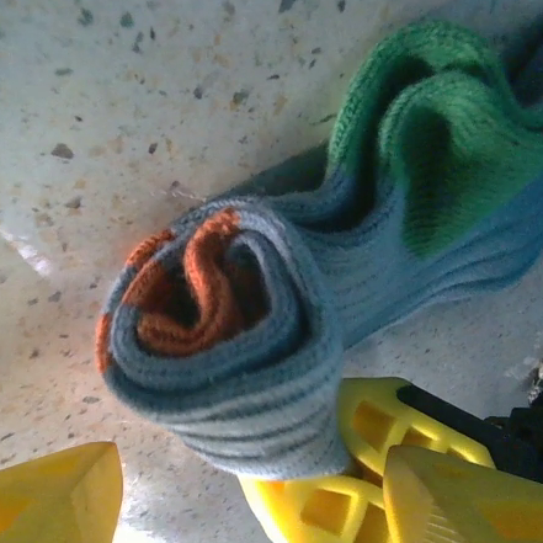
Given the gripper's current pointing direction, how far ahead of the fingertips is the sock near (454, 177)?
4 cm
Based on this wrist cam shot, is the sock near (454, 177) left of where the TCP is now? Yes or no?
No
